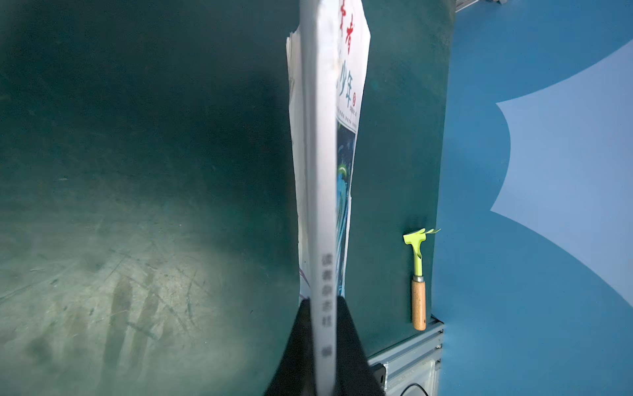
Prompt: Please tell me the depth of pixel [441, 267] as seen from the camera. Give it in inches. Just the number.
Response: 19.9

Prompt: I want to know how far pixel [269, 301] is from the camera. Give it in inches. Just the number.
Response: 9.8

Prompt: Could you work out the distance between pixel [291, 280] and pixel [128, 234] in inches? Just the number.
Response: 6.5

